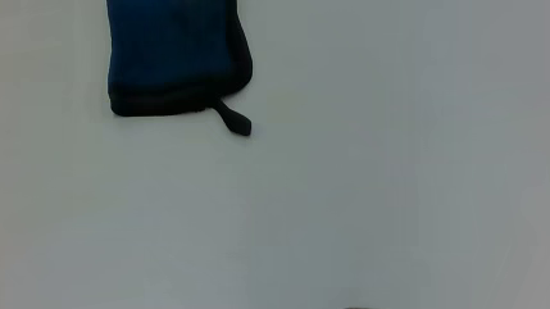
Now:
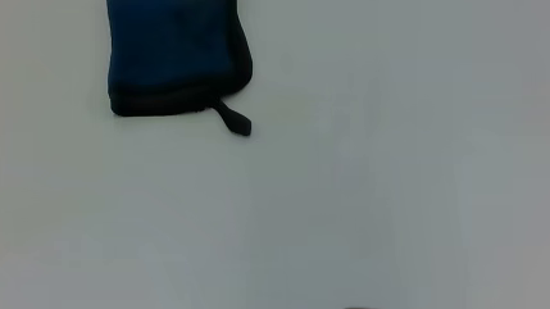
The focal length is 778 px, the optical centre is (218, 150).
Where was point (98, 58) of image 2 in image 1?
[97, 58]
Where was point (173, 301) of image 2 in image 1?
[172, 302]
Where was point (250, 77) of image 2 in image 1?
[250, 77]
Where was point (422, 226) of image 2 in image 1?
[422, 226]
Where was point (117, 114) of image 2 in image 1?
[117, 114]
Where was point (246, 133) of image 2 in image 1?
[246, 133]
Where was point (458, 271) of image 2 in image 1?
[457, 271]
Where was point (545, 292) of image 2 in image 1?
[545, 294]
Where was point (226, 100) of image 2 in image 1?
[226, 100]
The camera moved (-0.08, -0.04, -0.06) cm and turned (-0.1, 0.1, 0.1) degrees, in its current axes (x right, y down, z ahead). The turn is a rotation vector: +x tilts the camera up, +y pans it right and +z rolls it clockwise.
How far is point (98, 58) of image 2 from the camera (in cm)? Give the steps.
In image 1: (97, 58)
Lens distortion: small
Without the rotation = (97, 58) rotated by (0.1, -0.1, -0.1) degrees = (95, 57)
Shift in x = 95 - 98 = -3 px, too small to triangulate
Depth ≈ 61.5 cm
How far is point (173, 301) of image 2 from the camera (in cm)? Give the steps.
In image 1: (172, 302)
Lens distortion: small
Without the rotation = (172, 302) rotated by (0.1, -0.1, -0.1) degrees = (171, 301)
Shift in x = 171 - 173 = -2 px, too small to triangulate
Depth ≈ 50.1 cm
